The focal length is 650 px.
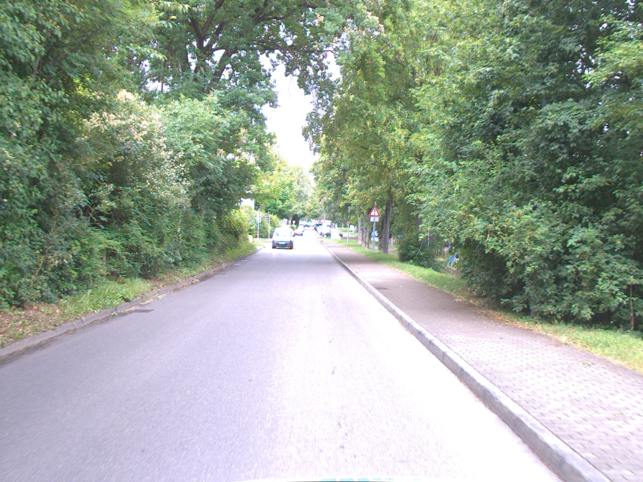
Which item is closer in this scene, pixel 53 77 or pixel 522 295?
pixel 53 77

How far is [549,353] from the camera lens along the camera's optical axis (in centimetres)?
833

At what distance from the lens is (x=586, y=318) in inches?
423

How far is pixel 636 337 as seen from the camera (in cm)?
997

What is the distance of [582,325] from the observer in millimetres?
10629

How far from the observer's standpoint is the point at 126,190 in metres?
15.6

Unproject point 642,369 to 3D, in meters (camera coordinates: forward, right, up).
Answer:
(7.29, 3.64, -1.39)

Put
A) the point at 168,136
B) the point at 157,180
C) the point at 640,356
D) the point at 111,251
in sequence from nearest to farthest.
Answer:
the point at 640,356
the point at 111,251
the point at 157,180
the point at 168,136

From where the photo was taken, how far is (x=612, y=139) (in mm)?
10185

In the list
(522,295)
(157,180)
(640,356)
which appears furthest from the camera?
(157,180)

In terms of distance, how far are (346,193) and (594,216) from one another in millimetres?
49127

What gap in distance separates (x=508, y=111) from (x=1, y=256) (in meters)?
9.33

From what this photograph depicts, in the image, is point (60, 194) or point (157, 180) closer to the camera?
point (60, 194)

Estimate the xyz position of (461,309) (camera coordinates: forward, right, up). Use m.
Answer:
(13.43, 2.91, -1.36)

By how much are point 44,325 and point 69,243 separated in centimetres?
233

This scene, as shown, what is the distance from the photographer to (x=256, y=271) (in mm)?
27632

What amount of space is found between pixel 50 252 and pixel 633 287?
392 inches

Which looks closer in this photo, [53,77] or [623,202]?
[623,202]

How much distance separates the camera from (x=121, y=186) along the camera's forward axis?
1631 centimetres

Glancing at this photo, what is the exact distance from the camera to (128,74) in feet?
37.8

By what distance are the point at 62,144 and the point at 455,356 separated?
7119 mm

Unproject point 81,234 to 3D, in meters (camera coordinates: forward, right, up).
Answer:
(12.51, -4.57, 0.12)

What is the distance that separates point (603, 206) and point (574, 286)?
1462mm
